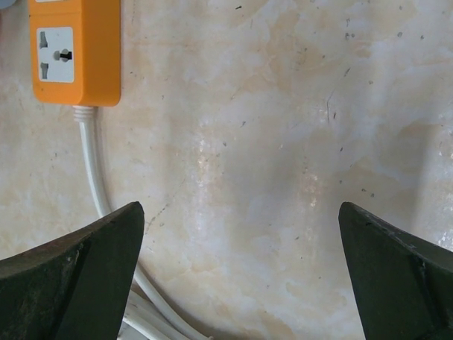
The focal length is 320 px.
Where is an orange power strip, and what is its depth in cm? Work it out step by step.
Location: (73, 7)
Edge pixels: (30, 44), (119, 44)
Size in the image = 119 - 30 = 89 px
Real size ≈ 5.8 cm
Depth = focal length × real size / size in the image = 320 × 5.8 / 89 = 20.9 cm
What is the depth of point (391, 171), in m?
0.167
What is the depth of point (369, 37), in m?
0.162
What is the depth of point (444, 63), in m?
0.151
